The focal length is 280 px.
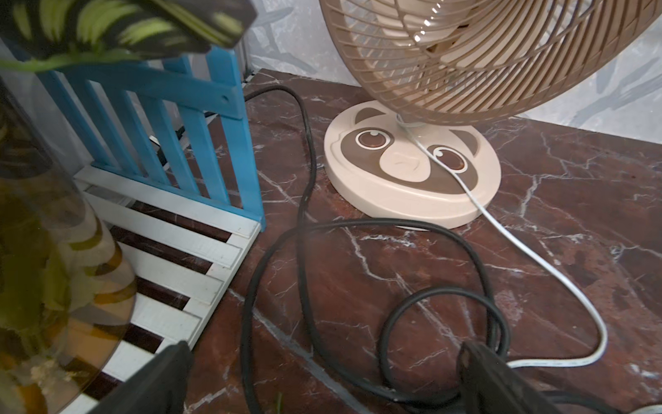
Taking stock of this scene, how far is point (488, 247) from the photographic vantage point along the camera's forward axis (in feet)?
0.964

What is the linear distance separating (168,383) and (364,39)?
0.216 meters

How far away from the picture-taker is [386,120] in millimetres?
373

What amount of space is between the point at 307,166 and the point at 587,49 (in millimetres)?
266

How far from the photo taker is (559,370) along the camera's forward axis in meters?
0.226

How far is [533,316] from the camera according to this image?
9.91 inches

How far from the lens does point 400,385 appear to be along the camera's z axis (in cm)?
21.2

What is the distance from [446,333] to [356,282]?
0.082 metres

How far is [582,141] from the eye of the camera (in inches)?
16.60

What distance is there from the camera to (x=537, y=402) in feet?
0.223

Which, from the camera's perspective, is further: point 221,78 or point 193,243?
point 193,243

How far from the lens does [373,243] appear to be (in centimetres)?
28.7

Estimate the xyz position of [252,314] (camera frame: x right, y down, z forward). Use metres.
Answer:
(-0.066, 0.083, 0.235)

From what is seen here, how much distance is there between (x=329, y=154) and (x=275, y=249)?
0.129 meters

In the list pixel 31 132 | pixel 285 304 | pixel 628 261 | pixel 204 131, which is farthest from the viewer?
pixel 628 261

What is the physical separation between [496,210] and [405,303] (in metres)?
0.171

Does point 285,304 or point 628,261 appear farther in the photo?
point 628,261

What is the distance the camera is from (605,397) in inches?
8.55

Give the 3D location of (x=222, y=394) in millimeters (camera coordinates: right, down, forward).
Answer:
(-77, 123, 199)

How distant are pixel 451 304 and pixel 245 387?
179 mm

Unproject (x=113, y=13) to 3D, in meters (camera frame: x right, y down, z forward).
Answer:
(-0.068, -0.057, 0.084)

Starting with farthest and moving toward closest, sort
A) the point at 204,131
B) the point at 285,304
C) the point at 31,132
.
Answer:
1. the point at 285,304
2. the point at 204,131
3. the point at 31,132

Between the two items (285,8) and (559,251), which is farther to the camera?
(285,8)
